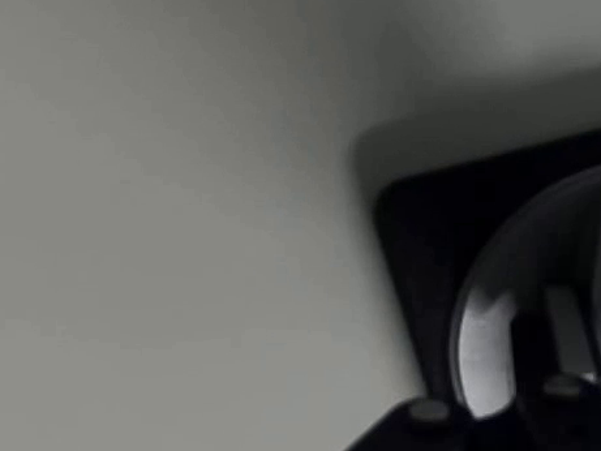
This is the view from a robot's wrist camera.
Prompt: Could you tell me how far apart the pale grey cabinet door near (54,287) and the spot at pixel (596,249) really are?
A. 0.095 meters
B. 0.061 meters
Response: A

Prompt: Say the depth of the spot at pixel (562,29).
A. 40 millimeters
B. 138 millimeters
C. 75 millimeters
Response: B

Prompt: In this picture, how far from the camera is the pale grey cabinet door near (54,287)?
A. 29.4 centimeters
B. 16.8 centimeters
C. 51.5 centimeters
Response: B

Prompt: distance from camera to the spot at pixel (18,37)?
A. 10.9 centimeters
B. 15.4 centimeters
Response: B

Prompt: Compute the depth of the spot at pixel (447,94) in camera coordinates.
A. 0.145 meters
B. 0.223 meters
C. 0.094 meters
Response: A

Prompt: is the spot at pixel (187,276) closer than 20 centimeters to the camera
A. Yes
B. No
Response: A

